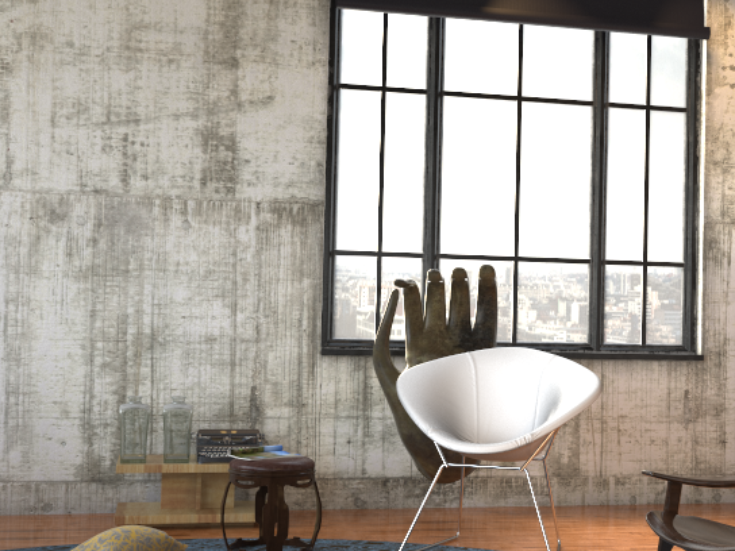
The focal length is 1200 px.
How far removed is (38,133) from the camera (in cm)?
709

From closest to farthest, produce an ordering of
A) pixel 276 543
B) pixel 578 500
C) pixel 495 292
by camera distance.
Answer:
pixel 276 543 → pixel 495 292 → pixel 578 500

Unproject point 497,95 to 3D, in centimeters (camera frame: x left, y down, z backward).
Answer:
(-84, -116, -765)

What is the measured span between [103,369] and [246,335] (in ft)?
2.76

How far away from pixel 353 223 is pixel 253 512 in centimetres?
190

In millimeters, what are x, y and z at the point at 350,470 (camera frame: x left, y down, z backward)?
(100, 1191, -7329)

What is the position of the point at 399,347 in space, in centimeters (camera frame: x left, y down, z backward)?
(-20, 45, -747)

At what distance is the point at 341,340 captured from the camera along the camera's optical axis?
7.44 metres

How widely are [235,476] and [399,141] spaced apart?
104 inches

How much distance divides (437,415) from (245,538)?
4.04ft

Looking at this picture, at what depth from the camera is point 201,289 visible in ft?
23.7

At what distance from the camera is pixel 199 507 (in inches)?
265

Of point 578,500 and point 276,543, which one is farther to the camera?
point 578,500

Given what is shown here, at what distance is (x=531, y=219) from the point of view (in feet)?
25.2

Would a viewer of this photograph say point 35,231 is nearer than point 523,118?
Yes

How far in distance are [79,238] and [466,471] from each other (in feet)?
8.64

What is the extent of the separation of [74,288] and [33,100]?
1.11 meters

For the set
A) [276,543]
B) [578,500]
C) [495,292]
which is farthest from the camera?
[578,500]

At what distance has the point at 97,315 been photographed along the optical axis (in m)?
7.12

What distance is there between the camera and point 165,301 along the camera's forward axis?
7179mm

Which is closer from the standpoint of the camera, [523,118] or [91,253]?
[91,253]

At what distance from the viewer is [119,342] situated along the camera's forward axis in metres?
7.13

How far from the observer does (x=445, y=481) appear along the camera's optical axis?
703cm
